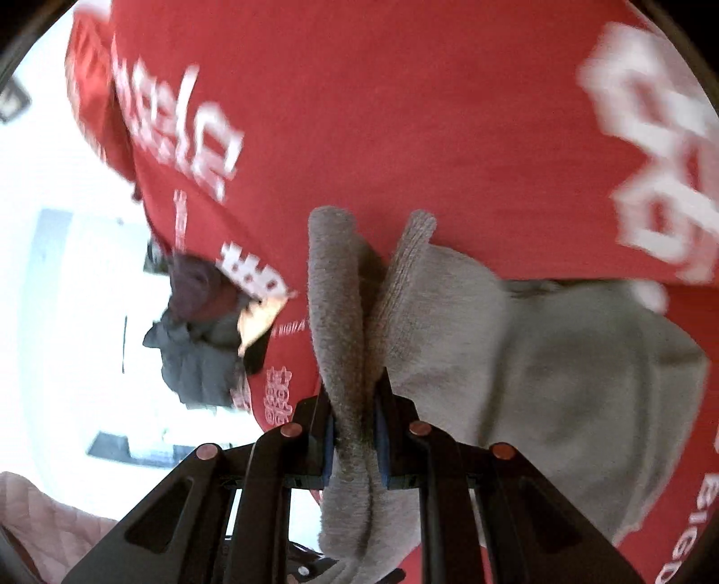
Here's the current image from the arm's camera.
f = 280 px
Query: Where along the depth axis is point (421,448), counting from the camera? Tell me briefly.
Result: 2.8 inches, roughly.
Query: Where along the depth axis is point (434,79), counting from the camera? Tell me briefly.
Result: 4.0 inches, roughly.
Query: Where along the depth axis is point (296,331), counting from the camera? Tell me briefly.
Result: 29.3 inches, roughly.
